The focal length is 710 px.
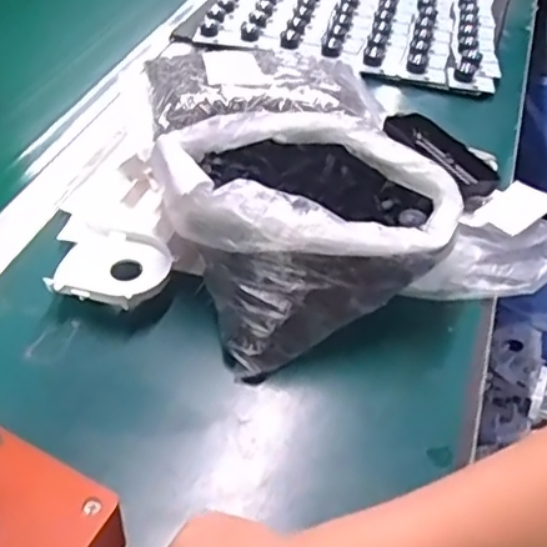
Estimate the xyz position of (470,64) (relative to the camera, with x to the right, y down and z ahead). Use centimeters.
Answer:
(20.7, -22.0, 74.0)

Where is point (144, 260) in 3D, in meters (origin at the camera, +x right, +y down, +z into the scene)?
(-0.094, -0.010, 0.512)

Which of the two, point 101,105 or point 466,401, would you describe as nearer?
point 466,401

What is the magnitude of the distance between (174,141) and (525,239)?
0.903 ft

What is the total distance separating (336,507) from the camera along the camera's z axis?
41.2cm

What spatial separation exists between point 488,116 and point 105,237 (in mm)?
401

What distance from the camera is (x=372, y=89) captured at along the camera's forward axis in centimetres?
73.3

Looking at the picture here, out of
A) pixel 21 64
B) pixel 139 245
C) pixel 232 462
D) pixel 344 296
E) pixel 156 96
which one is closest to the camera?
pixel 232 462

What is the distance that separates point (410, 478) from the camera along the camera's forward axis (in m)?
0.428

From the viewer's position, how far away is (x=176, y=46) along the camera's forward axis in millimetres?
784

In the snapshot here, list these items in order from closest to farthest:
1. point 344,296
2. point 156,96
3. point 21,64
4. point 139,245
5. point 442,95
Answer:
point 344,296
point 139,245
point 156,96
point 442,95
point 21,64

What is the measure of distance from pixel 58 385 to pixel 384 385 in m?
0.210

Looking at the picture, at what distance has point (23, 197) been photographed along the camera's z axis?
57.7 centimetres

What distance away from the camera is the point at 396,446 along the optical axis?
0.441 m

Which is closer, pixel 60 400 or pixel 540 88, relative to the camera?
pixel 60 400

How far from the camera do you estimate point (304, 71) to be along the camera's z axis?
66.8cm

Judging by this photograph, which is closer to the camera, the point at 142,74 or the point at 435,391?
the point at 435,391

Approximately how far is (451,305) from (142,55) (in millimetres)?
489

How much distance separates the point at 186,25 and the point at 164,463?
1.764 feet

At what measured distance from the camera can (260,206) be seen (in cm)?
45.6

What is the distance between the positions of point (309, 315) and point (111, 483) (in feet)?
0.513

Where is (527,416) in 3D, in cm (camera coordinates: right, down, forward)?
(29.8, 16.7, 86.2)

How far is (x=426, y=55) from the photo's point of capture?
0.757 metres
